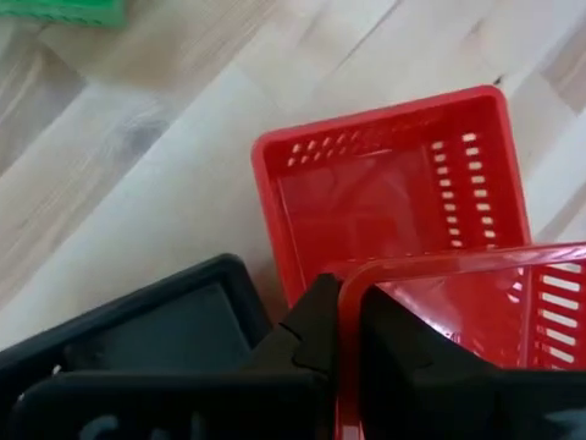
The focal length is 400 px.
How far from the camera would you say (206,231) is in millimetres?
218

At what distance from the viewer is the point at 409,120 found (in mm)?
182

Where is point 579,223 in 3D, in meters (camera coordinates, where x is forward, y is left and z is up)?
(0.254, -0.189, -0.002)

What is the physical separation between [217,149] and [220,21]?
0.224 feet

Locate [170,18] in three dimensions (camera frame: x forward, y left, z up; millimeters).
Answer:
(209, 64, 106)

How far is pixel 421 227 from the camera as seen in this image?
231 millimetres

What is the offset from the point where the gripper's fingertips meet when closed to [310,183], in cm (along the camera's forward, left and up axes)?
(11.1, 0.3, 4.0)

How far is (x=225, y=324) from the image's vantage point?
0.210 metres

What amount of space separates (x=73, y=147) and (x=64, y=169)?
12 mm

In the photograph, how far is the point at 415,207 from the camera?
9.03 inches

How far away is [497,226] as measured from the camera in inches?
7.55

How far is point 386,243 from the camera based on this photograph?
22.9 centimetres

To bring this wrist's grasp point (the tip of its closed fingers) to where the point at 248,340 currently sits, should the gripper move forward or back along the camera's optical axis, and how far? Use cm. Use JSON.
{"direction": "forward", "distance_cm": 10.0}

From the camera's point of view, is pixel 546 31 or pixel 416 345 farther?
pixel 546 31

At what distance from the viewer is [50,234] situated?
206 millimetres

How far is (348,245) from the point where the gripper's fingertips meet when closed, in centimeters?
11.8

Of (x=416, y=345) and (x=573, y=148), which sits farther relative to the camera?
(x=573, y=148)

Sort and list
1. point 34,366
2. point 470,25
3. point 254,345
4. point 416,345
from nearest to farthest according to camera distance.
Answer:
point 416,345, point 34,366, point 254,345, point 470,25

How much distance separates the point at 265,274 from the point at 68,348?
0.104 metres

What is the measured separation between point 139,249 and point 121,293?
0.025 metres

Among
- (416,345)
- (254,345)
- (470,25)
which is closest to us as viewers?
(416,345)

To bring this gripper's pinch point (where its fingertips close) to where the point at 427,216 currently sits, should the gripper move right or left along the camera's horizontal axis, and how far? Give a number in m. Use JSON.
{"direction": "right", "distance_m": 0.067}

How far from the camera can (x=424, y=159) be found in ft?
0.745

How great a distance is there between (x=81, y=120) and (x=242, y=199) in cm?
9.2

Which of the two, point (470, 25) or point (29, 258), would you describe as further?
point (470, 25)

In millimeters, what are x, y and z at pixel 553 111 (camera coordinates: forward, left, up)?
(247, -166, 69)

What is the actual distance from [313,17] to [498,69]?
0.389ft
